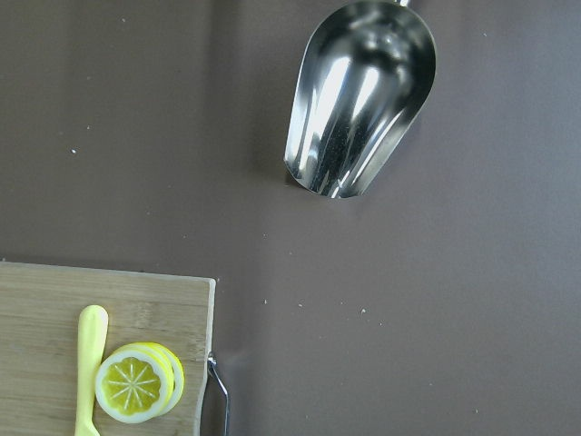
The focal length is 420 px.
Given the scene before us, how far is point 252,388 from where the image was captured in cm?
34.9

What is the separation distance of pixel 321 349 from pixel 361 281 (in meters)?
0.07

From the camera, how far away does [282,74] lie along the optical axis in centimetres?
35.0

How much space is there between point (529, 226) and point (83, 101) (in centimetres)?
38.6

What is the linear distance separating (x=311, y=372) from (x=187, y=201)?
176 millimetres

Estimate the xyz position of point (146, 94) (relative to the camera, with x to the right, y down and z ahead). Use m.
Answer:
(-0.122, -0.103, 0.355)

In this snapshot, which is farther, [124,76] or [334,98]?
[124,76]

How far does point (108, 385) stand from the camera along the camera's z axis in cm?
32.4

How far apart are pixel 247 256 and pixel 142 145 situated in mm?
129

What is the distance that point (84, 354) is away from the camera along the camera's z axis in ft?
1.08

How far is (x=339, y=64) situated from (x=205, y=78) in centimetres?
11.3

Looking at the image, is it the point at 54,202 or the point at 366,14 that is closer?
the point at 366,14

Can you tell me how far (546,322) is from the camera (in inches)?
13.33

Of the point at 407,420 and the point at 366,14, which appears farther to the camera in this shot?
the point at 407,420

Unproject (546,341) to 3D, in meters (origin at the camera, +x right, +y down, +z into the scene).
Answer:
(0.206, 0.101, 0.338)

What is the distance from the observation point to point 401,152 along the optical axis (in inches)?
13.57

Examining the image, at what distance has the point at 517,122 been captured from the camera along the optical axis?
34.0cm

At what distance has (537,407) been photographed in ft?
1.11

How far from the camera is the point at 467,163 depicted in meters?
0.34

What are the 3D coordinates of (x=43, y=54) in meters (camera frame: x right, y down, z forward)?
(-0.213, -0.140, 0.359)
